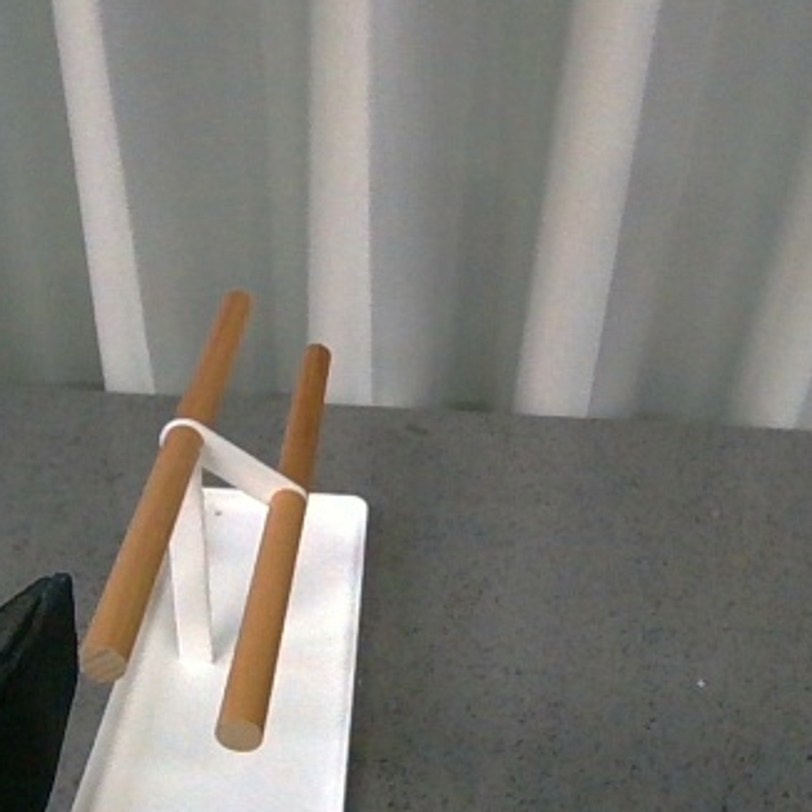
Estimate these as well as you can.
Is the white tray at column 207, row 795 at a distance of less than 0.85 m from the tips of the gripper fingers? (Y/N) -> Y.
